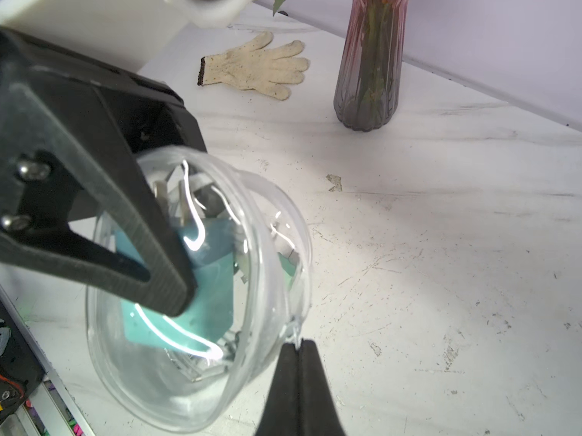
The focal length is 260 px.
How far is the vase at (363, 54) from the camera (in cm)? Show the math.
Physical size ≈ 7.7 cm
Endpoints: (343, 52), (401, 60)
Apparent size = √((401 − 343)² + (60 − 52)²) = 59 px
Distance = focal length × physical size / apparent size = 260 × 7.7 / 59 = 33.9 cm
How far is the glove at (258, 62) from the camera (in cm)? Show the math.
Physical size ≈ 19.2 cm
Endpoints: (214, 55), (303, 70)
Apparent size = √((303 − 214)² + (70 − 55)²) = 90 px
Distance = focal length × physical size / apparent size = 260 × 19.2 / 90 = 55.5 cm
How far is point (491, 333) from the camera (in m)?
0.308
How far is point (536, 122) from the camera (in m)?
0.407
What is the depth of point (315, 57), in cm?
51.8
